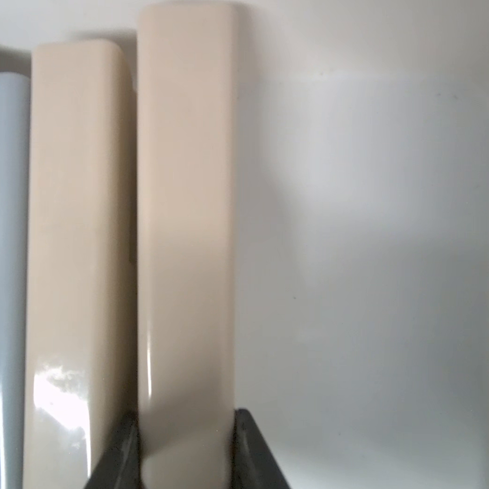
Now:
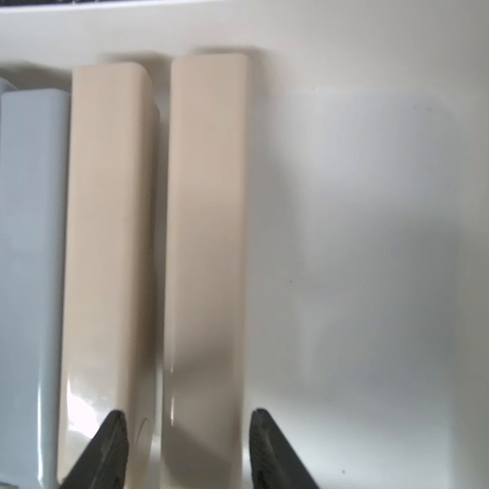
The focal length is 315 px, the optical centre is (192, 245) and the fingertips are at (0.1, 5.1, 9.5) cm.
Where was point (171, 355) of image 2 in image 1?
[147, 392]
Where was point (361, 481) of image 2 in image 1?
out of view
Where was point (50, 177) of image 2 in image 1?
[8, 179]
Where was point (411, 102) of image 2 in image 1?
[433, 90]
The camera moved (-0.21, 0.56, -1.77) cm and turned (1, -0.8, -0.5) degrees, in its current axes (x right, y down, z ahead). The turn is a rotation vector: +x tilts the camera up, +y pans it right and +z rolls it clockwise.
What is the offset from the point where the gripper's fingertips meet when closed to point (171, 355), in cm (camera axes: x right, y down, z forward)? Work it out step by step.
Match in image 1: (147, 392)
Lens distortion: small
Corrected for the turn = (147, 392) rotated by (-1, 0.8, 0.5) degrees = (150, 398)
Shift in y = 398 - 355 = 43 px
Pixels from centre = 398 - 245 = 153 px
Depth = (focal length · move down - pixels from centre · move ahead) / shift = (315 · 0.56 - 153 · (-1.77)) / 43 = (176.4 - (-270.81)) / 43 = 447.21 / 43 = 10.4 cm
Right of the camera ≈ -0.7 cm
Down from the camera ≈ 3.4 cm
Offset = (right, down, depth) - fingertips = (-0.7, 3.4, 10.4) - (0.1, 5.1, 9.5) = (-0.8, -1.7, 0.9) cm
Is that point where the fingertips would close? no
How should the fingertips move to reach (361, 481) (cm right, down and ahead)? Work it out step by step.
Match in image 1: out of view, so can't triangulate
Depth ≈ 12.2 cm
Right of the camera ≈ 6.6 cm
Down from the camera ≈ 8.5 cm
Offset = (right, down, depth) - fingertips = (6.6, 8.5, 12.2) - (0.1, 5.1, 9.5) = (6.5, 3.4, 2.7) cm
Is that point where the fingertips would close? no
